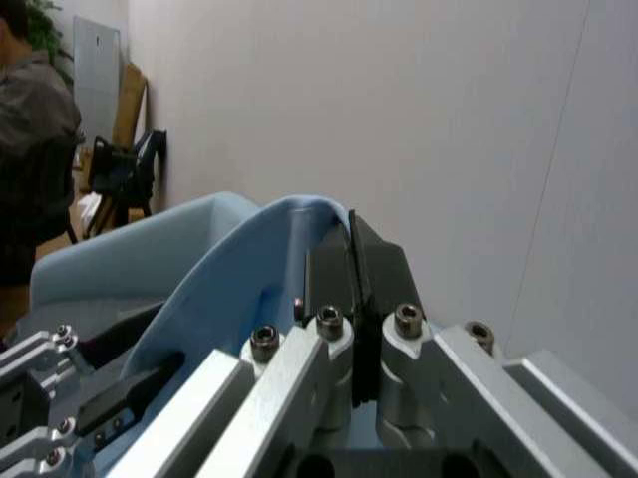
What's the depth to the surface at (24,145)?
roughly 50.6 in

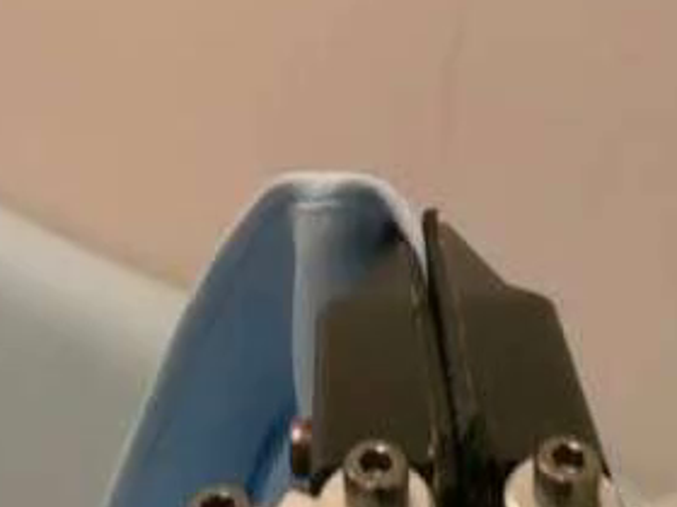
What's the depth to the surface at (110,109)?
roughly 33.6 in

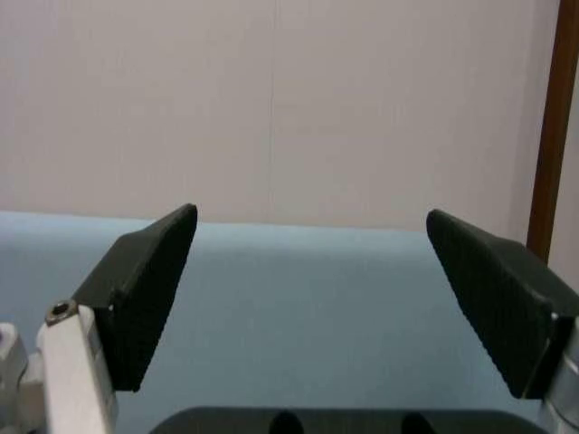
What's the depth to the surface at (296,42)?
roughly 29.1 in

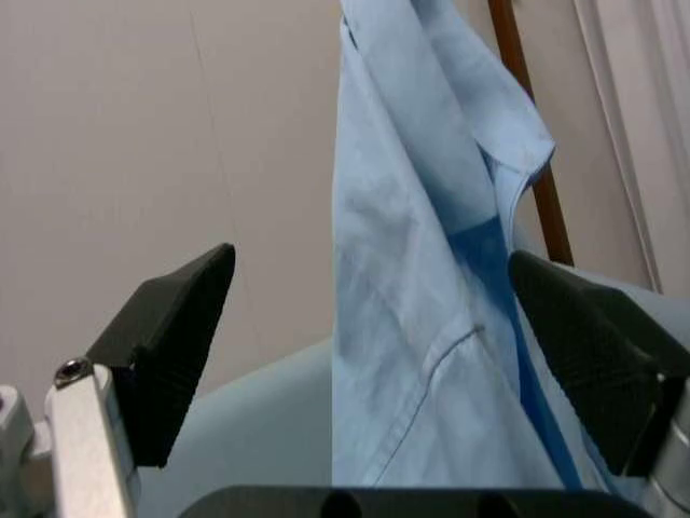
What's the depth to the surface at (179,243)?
roughly 26.9 in

